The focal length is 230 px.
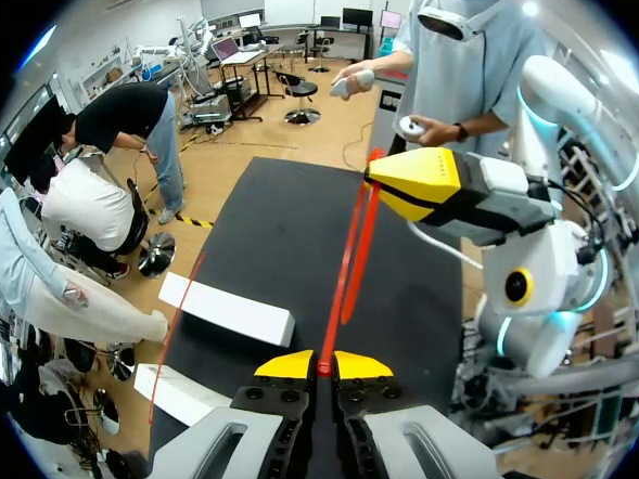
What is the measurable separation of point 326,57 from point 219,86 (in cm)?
256.8

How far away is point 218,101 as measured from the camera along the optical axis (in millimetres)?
1943

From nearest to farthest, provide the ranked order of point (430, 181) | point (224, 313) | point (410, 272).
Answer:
point (430, 181) → point (224, 313) → point (410, 272)

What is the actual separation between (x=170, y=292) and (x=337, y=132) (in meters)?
2.071

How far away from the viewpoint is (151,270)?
4.411 ft

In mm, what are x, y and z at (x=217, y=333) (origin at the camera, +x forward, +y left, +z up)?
(453, 233, -208)

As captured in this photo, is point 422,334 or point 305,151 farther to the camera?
point 305,151

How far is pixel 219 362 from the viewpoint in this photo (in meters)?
0.420

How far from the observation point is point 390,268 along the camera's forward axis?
0.534 metres

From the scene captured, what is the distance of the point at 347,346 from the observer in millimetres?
445

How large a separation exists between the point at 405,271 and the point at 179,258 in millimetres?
1478

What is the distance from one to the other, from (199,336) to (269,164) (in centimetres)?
55.3

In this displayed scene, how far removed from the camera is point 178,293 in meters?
0.387

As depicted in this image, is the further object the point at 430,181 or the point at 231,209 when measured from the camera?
the point at 231,209

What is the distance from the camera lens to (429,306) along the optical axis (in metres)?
0.484

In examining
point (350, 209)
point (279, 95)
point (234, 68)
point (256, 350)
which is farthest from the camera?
point (279, 95)

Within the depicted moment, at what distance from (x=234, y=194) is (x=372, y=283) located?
1.527 ft

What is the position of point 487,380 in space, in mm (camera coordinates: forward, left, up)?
(728, -813, -673)

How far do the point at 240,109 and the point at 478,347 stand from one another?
2.999 meters

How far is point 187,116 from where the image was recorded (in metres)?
2.163

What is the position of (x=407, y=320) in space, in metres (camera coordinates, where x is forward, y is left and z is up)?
(0.469, -0.198, -0.181)

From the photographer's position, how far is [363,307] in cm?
48.7
